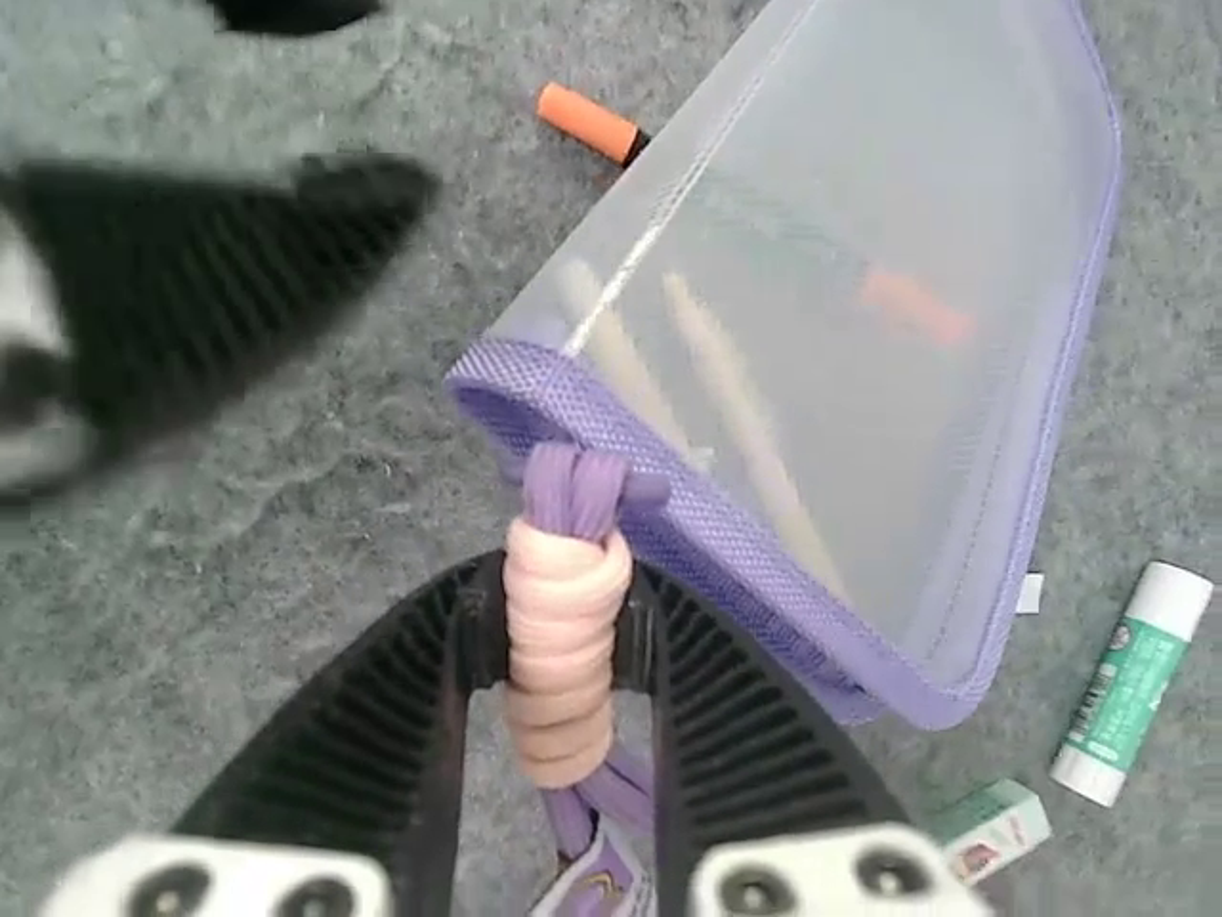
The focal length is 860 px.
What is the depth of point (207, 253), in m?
0.230
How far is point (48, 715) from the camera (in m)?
0.223
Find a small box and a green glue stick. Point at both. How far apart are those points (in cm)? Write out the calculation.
Small box: at (995, 826), depth ≈ 28.6 cm
Green glue stick: at (1148, 644), depth ≈ 29.1 cm
Gap across the image ≈ 7.9 cm
Depth gap = 29.1 - 28.6 = 0.5 cm
Total distance = √(gap across the image² + depth gap²) = √(7.9² + 0.5²) = 7.9 cm
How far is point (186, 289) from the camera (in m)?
0.229
